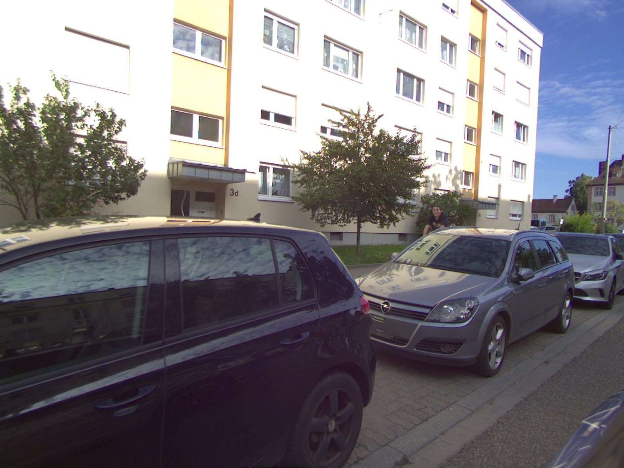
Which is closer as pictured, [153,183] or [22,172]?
[22,172]

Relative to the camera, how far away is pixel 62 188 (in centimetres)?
827

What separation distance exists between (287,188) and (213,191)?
3.23m

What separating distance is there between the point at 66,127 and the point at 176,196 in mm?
6978

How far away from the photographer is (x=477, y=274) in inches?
175

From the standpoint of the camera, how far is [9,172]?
8.06 m

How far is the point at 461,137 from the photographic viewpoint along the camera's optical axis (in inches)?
934

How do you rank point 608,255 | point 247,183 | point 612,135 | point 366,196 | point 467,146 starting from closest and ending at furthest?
point 608,255 → point 366,196 → point 247,183 → point 467,146 → point 612,135

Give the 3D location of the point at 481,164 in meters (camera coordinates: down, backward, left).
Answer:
(-4.28, -25.67, -10.78)

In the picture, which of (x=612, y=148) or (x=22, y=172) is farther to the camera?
(x=612, y=148)

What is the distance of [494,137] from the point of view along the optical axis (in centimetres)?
2639

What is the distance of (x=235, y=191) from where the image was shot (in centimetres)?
1372

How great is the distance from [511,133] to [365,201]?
66.1 feet

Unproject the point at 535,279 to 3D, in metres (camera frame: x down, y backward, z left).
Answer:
(0.53, -4.87, -2.67)

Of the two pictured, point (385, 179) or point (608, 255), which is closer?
point (608, 255)

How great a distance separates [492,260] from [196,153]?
10.3 metres

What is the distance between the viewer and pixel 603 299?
7.96m

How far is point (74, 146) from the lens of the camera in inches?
358

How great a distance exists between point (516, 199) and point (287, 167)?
68.7ft

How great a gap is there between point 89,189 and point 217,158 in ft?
17.8

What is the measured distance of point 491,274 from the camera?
4442 millimetres

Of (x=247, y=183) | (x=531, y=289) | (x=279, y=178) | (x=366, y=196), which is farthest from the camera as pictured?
(x=279, y=178)

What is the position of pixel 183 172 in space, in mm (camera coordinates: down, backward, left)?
(-1766, -11234, 3815)
